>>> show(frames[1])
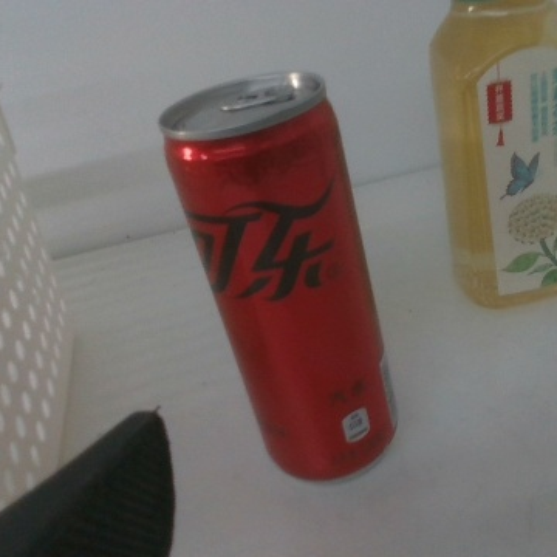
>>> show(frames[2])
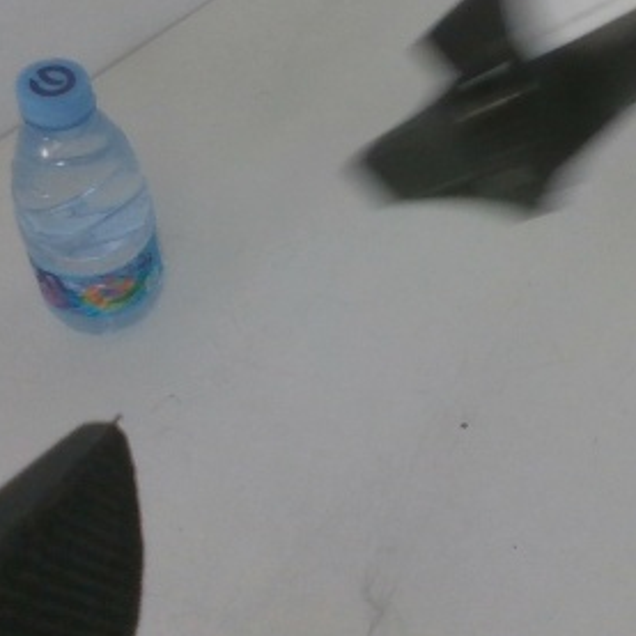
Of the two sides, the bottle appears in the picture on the left.
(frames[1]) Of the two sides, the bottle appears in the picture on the right.
